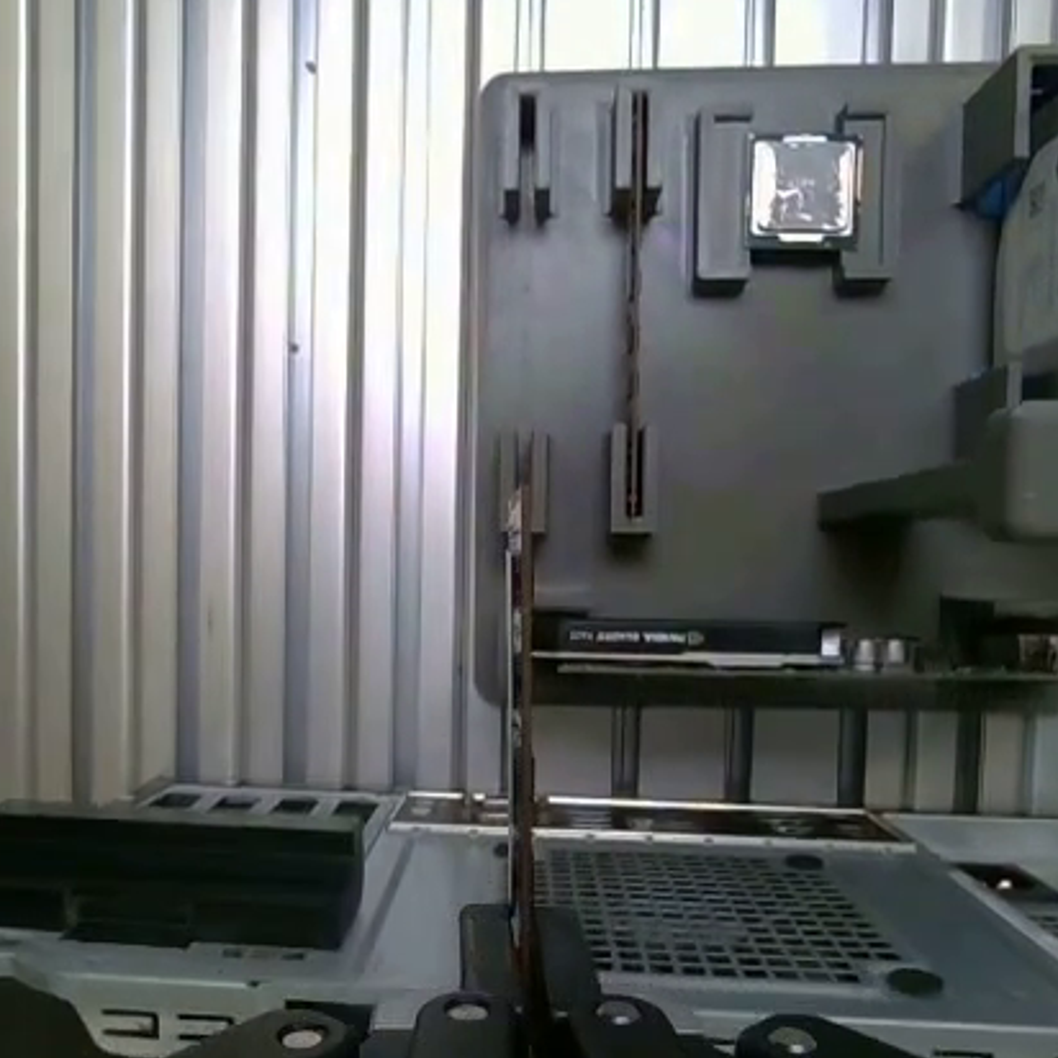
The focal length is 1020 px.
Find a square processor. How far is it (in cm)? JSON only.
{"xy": [802, 175], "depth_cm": 32.4}
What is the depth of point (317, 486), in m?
0.357
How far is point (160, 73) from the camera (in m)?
0.355
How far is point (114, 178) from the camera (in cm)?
35.7
